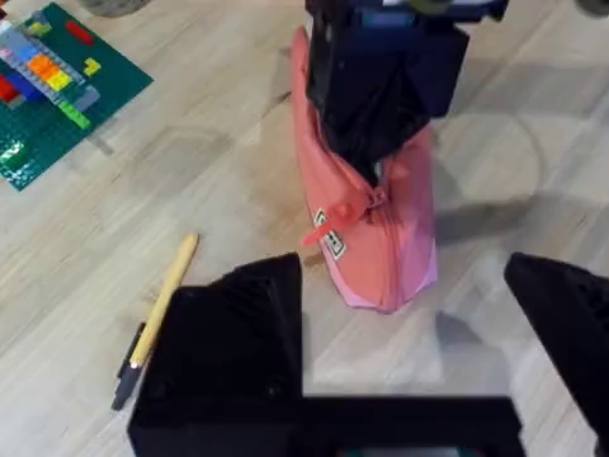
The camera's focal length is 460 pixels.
- more remote of the pouch at [373, 217] and the baseplate at [22, 126]: the baseplate
- pixel [399, 132] depth estimate: 31 centimetres
- pixel [435, 60] camera distance: 27 centimetres
